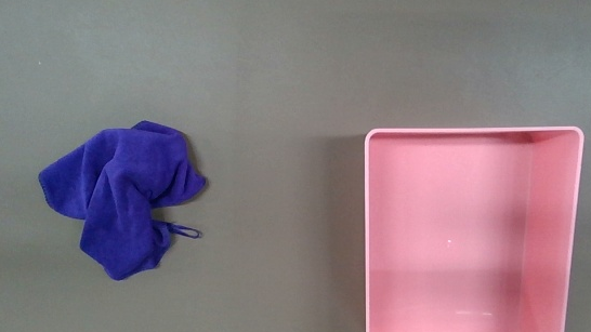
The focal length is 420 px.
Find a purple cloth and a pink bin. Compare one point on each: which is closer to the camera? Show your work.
Purple cloth: at (133, 171), depth ≈ 50.8 cm
Pink bin: at (470, 207), depth ≈ 56.3 cm
Depths: 50.8 < 56.3
Closer to the camera: purple cloth
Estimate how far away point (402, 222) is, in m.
0.56
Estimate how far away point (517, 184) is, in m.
0.56
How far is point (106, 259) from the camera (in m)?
0.54
